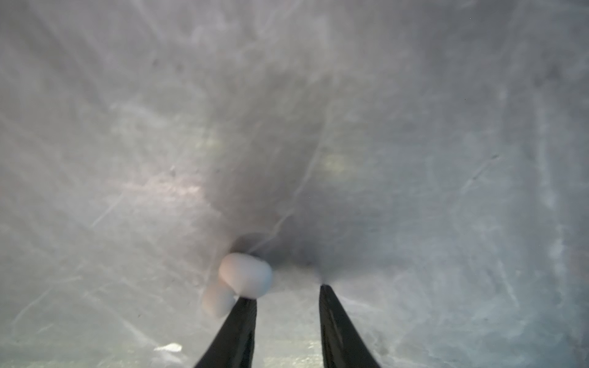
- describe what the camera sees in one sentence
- A small, rounded whitish object sits on a scratched grey metallic surface next to the tips of two black gripper fingers.
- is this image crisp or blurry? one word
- Blurry
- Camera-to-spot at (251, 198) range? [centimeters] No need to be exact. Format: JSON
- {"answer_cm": 8}
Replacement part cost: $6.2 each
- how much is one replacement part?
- $6.2 each
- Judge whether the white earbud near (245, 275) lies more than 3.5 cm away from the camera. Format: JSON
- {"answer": true}
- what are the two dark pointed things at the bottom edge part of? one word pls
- Gripper
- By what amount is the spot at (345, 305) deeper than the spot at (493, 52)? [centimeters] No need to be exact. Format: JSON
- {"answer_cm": 4}
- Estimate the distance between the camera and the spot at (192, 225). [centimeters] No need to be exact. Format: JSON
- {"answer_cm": 8}
